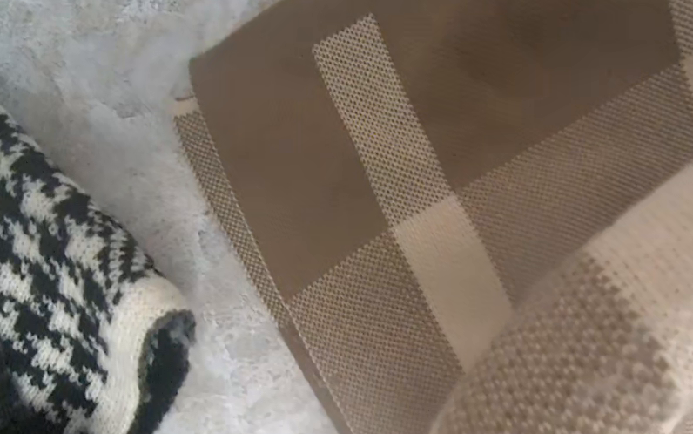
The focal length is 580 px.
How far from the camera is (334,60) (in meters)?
0.270

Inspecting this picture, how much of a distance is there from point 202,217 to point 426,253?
0.099 metres

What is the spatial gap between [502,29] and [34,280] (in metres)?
0.219

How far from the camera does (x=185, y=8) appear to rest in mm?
275

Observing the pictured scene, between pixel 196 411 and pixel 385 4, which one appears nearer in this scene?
pixel 196 411

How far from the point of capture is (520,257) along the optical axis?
0.254m

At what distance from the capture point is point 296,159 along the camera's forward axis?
26.3 centimetres

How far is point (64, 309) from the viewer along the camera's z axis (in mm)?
232

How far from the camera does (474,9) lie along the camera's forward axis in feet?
0.890

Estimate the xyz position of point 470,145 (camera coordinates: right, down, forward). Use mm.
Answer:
(56, -28, 263)

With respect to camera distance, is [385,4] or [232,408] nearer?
[232,408]

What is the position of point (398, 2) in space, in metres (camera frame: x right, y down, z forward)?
(0.024, -0.087, 0.273)

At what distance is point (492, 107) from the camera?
0.266 m

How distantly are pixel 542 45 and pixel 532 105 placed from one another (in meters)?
0.026

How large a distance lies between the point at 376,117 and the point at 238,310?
0.328 ft

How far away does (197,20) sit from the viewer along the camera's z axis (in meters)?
0.274

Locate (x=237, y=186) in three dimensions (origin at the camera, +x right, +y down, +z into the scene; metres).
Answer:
(-0.047, -0.010, 0.262)

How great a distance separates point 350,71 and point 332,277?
86 mm

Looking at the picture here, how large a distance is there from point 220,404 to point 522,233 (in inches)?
5.90

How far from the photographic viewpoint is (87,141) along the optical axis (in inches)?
10.50
